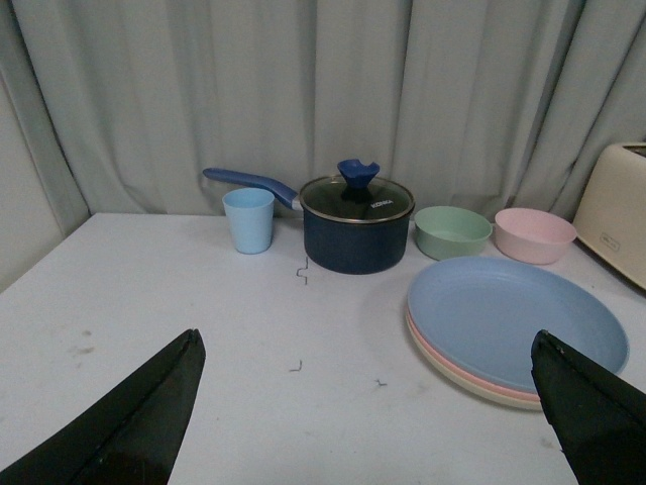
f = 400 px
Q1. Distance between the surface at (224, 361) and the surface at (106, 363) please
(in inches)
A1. 5

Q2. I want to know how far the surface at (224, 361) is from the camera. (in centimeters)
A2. 43

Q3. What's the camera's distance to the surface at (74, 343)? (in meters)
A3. 0.46

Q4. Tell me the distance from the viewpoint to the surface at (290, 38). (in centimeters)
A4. 55

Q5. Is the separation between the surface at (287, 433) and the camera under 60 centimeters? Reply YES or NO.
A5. YES

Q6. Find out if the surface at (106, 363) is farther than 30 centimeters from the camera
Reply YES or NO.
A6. YES

